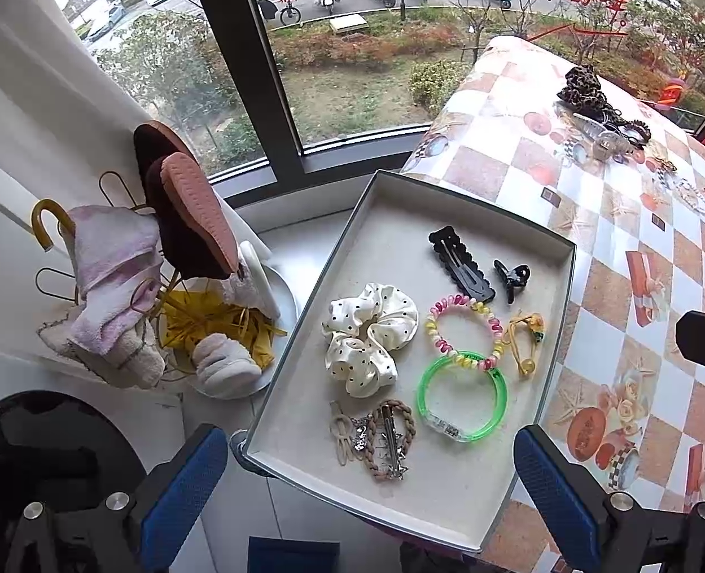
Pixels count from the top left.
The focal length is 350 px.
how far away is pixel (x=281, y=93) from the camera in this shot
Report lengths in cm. 66.2 centimetres
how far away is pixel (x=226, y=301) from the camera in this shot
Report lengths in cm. 75.2 centimetres
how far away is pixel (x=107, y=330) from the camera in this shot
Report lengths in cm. 38.2 centimetres
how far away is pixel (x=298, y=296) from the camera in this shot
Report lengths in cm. 97.6 centimetres
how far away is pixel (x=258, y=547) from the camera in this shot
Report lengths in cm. 66.8 centimetres
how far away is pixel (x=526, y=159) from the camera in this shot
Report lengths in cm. 37.3 centimetres
